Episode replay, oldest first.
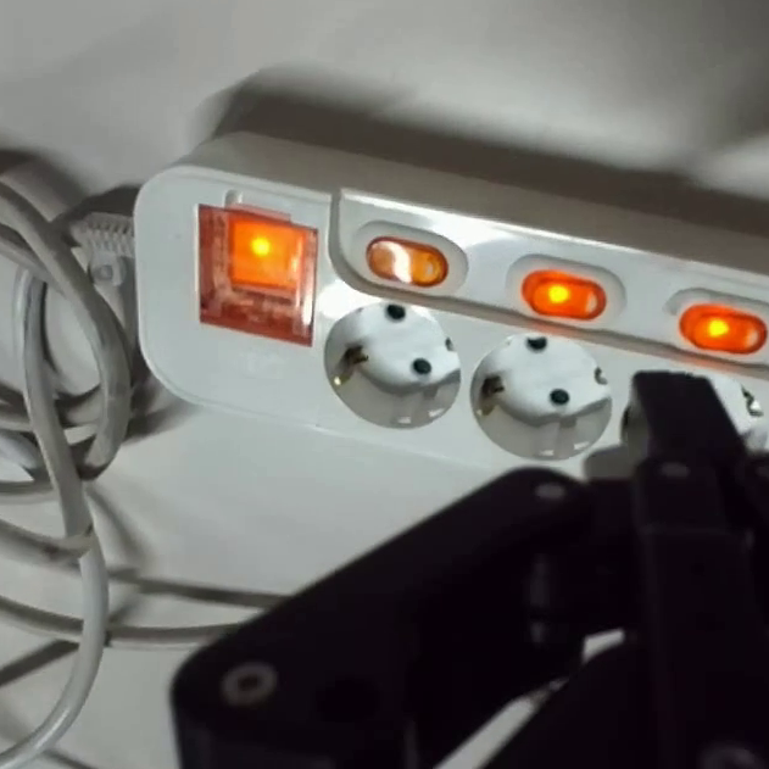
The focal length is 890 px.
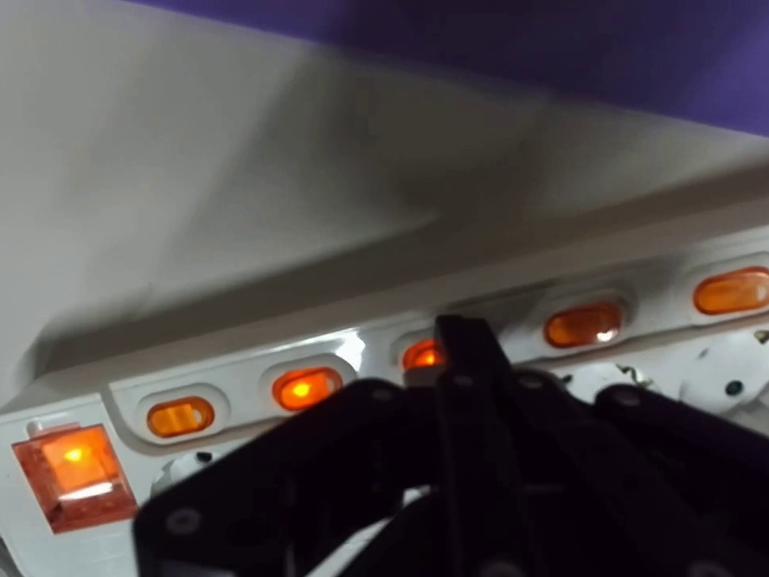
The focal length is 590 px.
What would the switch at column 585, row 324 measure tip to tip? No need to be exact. 2 cm
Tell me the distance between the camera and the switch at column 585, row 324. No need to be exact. 17 cm
